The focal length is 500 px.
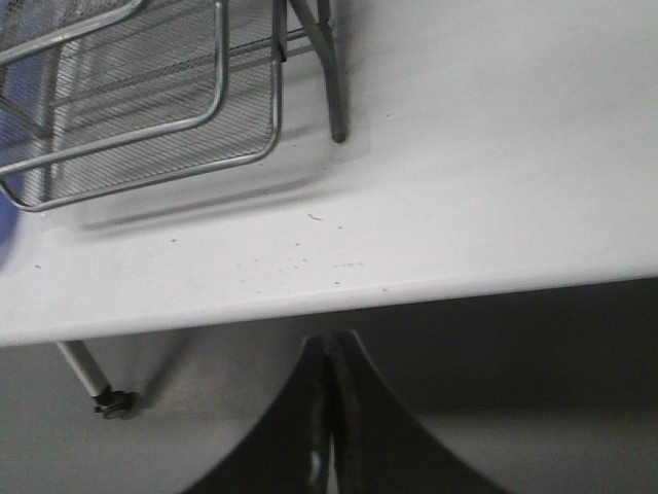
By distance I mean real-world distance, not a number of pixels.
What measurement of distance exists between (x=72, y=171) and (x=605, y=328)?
871mm

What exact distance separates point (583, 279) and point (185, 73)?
1.116 feet

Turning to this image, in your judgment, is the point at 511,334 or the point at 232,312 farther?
the point at 511,334

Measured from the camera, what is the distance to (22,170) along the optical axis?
1.078ft

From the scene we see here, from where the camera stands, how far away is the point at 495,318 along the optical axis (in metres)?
0.94

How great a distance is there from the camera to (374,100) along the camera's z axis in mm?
358

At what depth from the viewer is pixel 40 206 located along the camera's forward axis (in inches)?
15.64

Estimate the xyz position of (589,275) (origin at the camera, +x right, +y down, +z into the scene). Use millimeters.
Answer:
(141, 21, 273)

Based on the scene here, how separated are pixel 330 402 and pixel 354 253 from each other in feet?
0.79

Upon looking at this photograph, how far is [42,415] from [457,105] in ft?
4.99

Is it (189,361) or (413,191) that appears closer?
(413,191)

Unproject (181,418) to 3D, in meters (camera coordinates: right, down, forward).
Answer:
(-0.356, 0.451, 1.257)

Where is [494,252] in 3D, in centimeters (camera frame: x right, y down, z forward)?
(9.7, 1.0, 29.3)

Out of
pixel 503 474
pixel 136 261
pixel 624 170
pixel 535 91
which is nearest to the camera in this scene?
pixel 624 170

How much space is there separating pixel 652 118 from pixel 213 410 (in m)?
1.16

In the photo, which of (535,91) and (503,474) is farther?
(503,474)

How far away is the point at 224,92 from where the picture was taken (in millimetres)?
262

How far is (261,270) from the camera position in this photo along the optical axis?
13.75 inches

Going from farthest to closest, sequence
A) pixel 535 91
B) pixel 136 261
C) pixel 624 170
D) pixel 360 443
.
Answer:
1. pixel 136 261
2. pixel 535 91
3. pixel 624 170
4. pixel 360 443

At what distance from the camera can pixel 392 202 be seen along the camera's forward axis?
32.8cm

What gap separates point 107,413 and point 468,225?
4.297 ft

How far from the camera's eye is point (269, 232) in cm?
35.6

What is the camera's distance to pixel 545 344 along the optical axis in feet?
3.04
